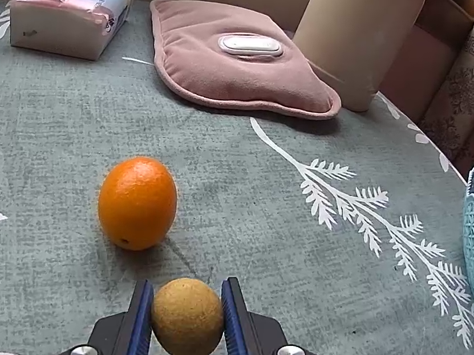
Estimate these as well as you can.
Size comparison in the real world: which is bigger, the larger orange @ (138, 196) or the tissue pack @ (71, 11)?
tissue pack
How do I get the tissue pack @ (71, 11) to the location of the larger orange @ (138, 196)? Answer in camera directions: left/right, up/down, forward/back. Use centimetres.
7.6 right, 15.7 down, 10.5 back
